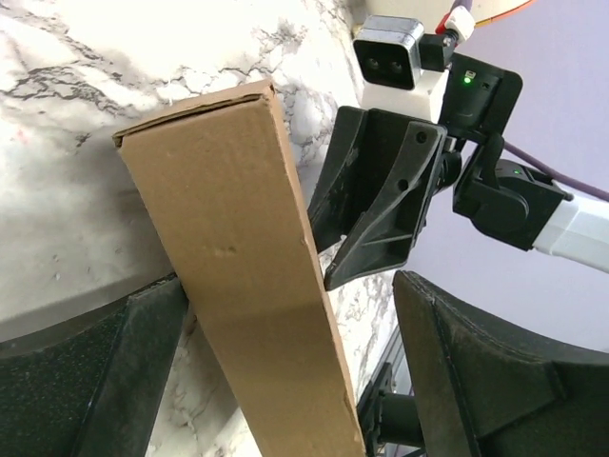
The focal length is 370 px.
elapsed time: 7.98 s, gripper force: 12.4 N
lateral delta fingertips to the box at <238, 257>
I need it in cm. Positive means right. -1.8
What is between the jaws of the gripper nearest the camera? a brown cardboard box
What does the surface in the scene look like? white marble with dark veins
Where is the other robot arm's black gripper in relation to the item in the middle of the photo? The other arm's black gripper is right next to the cardboard box, on its right side.
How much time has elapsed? The elapsed time is 7.98 s.
